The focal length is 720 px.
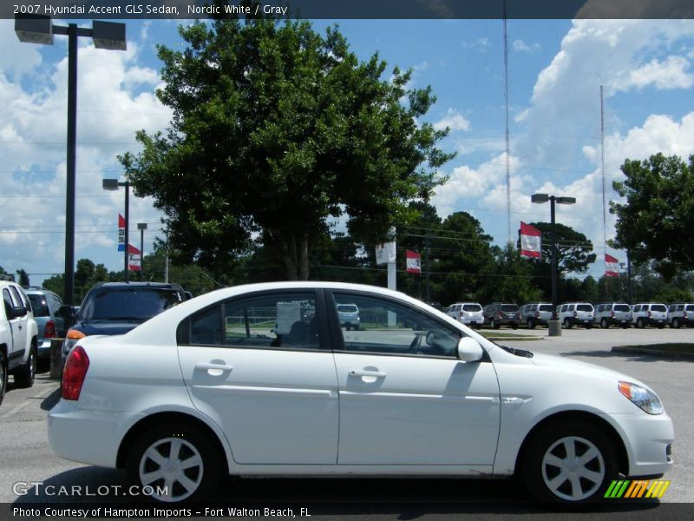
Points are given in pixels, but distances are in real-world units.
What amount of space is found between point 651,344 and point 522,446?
2235cm

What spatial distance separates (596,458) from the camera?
17.4 feet

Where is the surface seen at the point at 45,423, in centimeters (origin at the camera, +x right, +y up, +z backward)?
(-383, -207, -910)

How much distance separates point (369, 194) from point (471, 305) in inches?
1357

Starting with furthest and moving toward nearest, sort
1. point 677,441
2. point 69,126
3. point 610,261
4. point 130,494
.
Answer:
1. point 610,261
2. point 69,126
3. point 677,441
4. point 130,494

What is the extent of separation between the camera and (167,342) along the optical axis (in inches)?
211

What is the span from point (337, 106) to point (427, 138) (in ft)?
10.3

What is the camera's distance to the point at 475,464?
525 centimetres

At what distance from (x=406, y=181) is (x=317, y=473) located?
13.2 m

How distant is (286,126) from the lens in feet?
50.4

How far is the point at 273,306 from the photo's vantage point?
5.54 metres

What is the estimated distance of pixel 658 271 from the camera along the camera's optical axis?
22.7 metres

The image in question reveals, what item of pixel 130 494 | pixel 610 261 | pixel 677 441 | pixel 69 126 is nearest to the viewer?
pixel 130 494

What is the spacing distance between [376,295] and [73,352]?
2.34 metres

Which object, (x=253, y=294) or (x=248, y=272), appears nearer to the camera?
(x=253, y=294)

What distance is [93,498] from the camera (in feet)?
18.5

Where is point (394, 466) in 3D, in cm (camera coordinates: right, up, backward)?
(34, -150, -521)

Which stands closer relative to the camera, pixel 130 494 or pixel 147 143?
pixel 130 494

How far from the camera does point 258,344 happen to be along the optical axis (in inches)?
214

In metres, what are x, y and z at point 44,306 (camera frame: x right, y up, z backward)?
(-6.98, -1.05, -16.53)

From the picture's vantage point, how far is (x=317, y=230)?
1711 cm

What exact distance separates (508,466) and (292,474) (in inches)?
62.6
